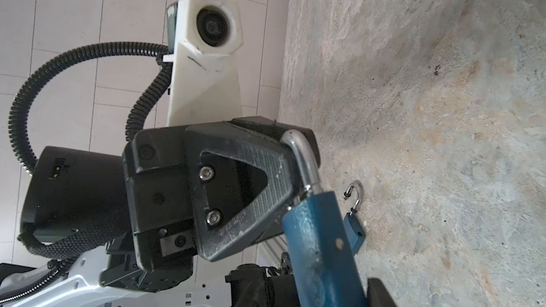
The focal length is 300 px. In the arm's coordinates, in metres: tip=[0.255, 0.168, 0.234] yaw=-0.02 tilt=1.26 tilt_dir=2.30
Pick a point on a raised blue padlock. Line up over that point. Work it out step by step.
Raised blue padlock: pixel (324, 255)
Going straight down, the gripper lands at: (325, 296)
Gap right in the picture ≈ 0.003 m
Gap up in the picture ≈ 0.012 m
Picture right, in the arm's axes = (cos(yaw), sin(yaw)) = (cos(-0.02), sin(-0.02)) = (1.000, -0.020)
Picture up, in the arm's axes = (-sin(yaw), cos(yaw)) = (0.020, 1.000)
Move = gap right × picture right + gap up × picture up = 0.003 × (1.000, -0.020) + 0.012 × (0.020, 1.000) = (0.003, 0.012) m
New position = tip + move = (0.255, 0.168) + (0.003, 0.012) = (0.258, 0.180) m
Distance to move = √(0.003² + 0.012²) = 0.012 m
Lined up already (within 0.02 m)? 0.012 < 0.02, so yes
